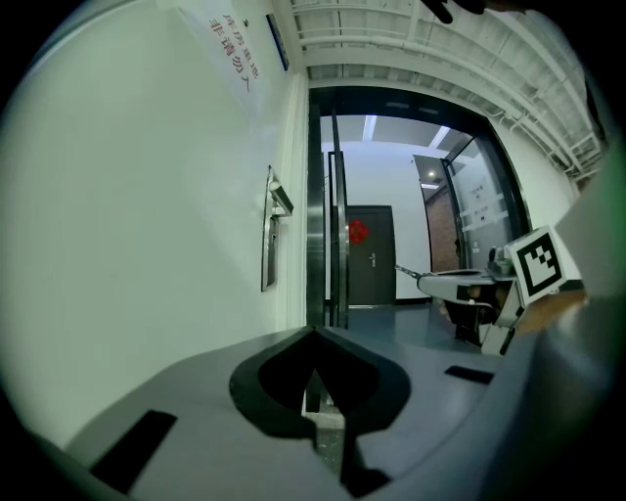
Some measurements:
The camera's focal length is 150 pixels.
1. From where this photo was taken, how far away is the surface at x=321, y=273? Answer in a sentence.
The camera is separated from the surface at x=321, y=273 by 0.7 m.
2. Given the surface at x=228, y=149 and the surface at x=445, y=253, return the one closer to the camera. Answer in a sentence.
Of the surface at x=228, y=149 and the surface at x=445, y=253, the lower depth value goes to the surface at x=228, y=149.
3. how far apart the surface at x=379, y=137 and the surface at x=241, y=201
Answer in a sentence.
distance from the surface at x=379, y=137 to the surface at x=241, y=201 is roughly 4.3 m
4. Say the depth of the surface at x=391, y=294. Answer in a sentence.
Looking through the camera, the surface at x=391, y=294 is about 2.6 m away.
5. Work out how far the surface at x=433, y=199 is from the camera's viewpoint. Answer in a sentence.
The estimated depth of the surface at x=433, y=199 from the camera is 2.8 m.
6. What distance is the surface at x=379, y=137 from the camera at? Answer in a sentence.
Along the camera's viewing axis, the surface at x=379, y=137 is 2.9 m out.
